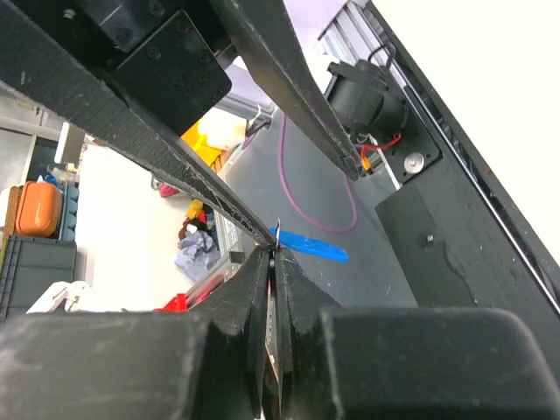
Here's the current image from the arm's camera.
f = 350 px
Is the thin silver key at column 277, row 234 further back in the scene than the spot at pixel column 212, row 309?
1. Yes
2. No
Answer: 1. Yes
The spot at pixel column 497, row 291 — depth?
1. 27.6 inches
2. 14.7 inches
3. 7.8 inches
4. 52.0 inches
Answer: 2. 14.7 inches
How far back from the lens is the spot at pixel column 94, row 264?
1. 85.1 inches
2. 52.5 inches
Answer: 1. 85.1 inches
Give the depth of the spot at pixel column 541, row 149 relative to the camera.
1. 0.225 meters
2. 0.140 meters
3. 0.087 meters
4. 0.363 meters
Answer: 4. 0.363 meters
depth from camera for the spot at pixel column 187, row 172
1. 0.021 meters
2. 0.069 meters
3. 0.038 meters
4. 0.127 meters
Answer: 4. 0.127 meters
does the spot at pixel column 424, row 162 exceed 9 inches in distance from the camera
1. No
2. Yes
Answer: 2. Yes
